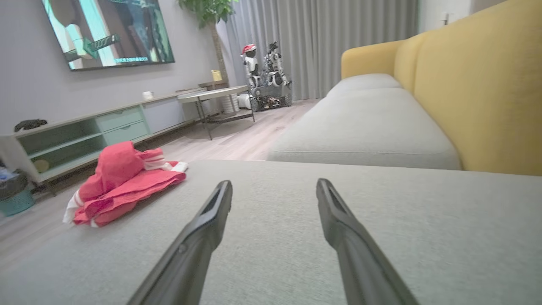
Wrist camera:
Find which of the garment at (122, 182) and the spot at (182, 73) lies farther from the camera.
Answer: the spot at (182, 73)
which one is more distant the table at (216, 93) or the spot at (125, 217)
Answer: the table at (216, 93)
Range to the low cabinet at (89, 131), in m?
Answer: 1.83 m
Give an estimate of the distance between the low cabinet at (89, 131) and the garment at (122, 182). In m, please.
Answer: 1.96 m
